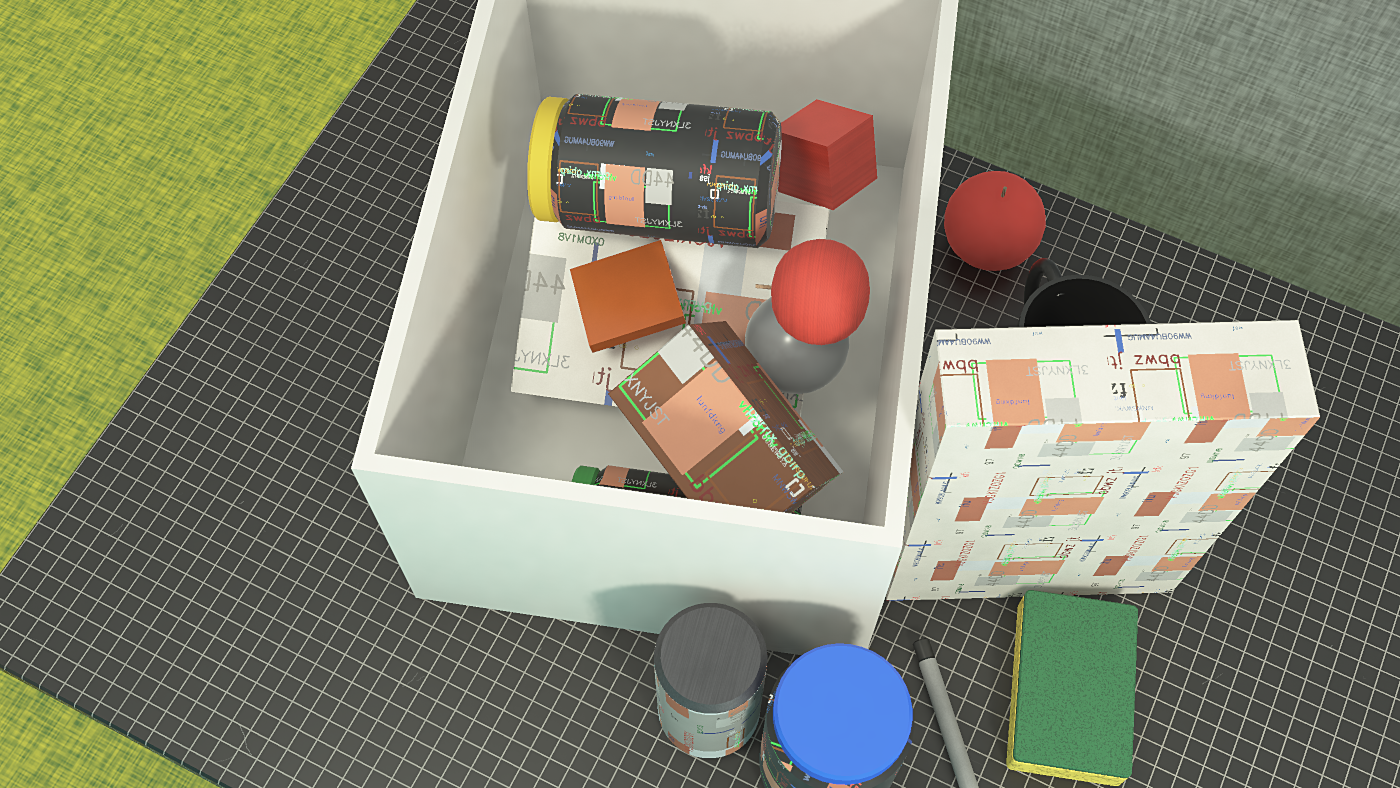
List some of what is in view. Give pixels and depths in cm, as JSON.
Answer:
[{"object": "can", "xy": [709, 679], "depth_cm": 90.2}, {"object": "box", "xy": [1092, 453], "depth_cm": 83.6}]

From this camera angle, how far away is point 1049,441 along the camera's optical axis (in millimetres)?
820

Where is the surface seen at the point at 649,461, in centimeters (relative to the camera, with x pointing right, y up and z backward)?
(-3.5, -4.7, -109.1)

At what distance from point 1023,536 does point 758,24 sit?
39.3 centimetres

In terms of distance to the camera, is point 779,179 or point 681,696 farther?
point 779,179

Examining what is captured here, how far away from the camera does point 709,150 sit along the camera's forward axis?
3.128ft

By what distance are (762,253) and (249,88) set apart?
1.249 metres

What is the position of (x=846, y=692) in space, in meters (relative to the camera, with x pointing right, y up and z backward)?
(0.082, -0.168, -0.885)

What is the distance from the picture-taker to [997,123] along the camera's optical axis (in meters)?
1.525

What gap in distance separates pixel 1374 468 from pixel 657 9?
590mm

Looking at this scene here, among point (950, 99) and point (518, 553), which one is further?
point (950, 99)

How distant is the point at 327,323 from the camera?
114.1cm

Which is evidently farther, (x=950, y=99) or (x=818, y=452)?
(x=950, y=99)

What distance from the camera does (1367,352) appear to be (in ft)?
3.718

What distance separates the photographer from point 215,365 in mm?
1126

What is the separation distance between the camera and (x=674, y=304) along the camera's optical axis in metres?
1.009

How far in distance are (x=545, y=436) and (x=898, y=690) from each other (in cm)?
33.6

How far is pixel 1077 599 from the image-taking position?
1021 mm
